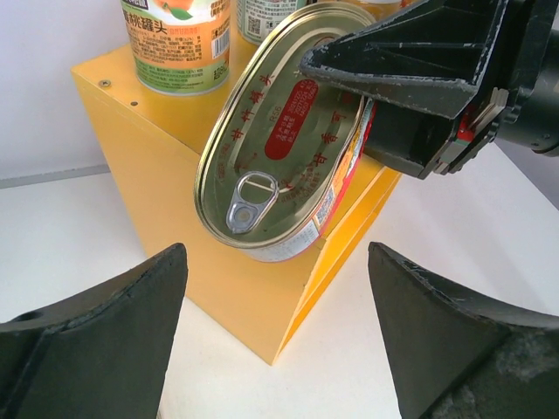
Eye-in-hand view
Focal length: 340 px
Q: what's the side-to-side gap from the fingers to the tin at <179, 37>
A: 0.065 metres left
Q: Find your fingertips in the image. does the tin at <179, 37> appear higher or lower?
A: higher
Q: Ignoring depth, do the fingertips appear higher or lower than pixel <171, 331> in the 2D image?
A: higher
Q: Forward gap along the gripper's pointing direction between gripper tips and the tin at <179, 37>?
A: 0.149 metres
